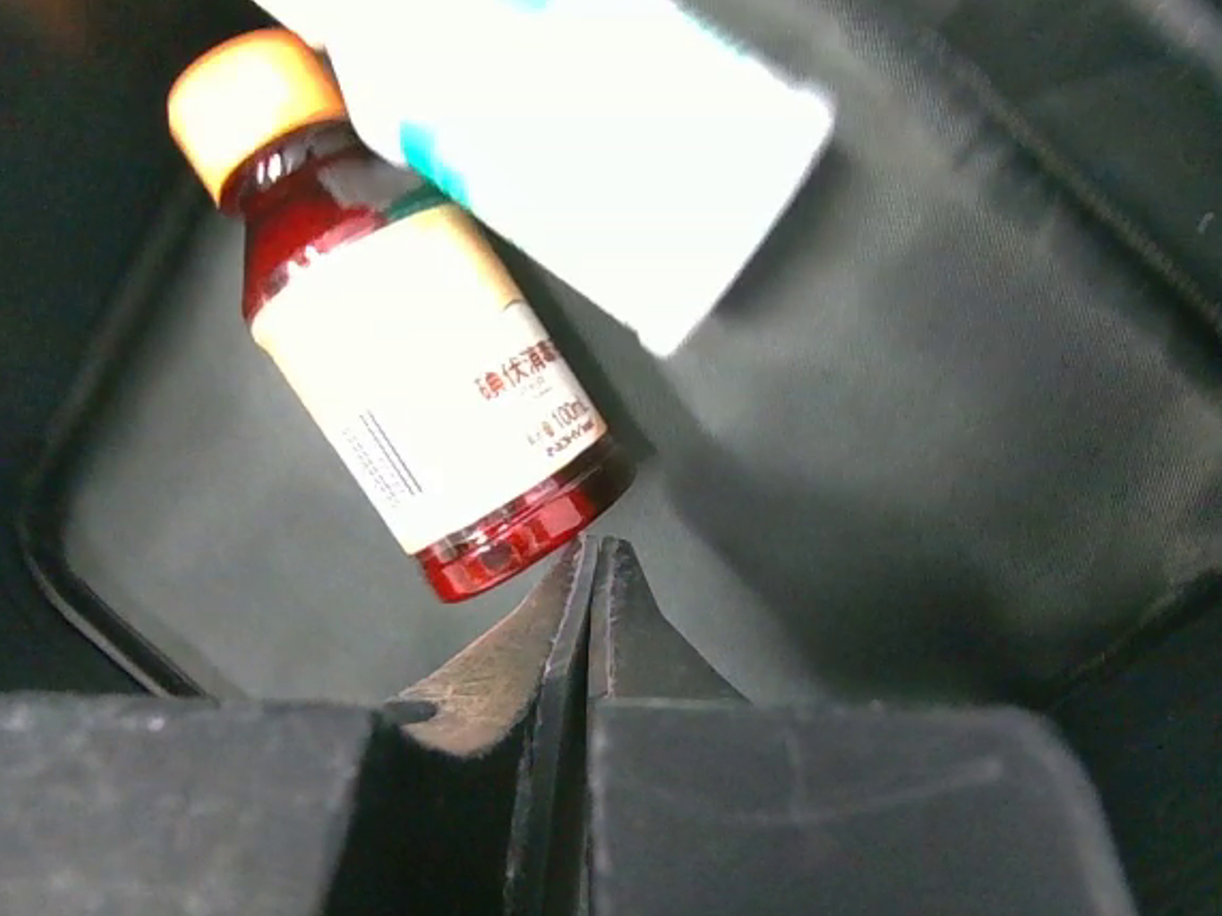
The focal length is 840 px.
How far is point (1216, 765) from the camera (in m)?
0.129
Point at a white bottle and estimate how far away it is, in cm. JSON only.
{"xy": [617, 138], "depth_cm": 11.7}
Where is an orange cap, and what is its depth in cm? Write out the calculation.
Location: (255, 88)
Opposite edges: (180, 148), (315, 58)
Apparent size = sqrt((315 - 180)**2 + (148 - 58)**2) = 162 px
Physical size ~ 2.8 cm
Depth = focal length * physical size / apparent size = 840 * 2.8 / 162 = 14.5 cm
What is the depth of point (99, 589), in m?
0.225
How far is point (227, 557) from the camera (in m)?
0.211
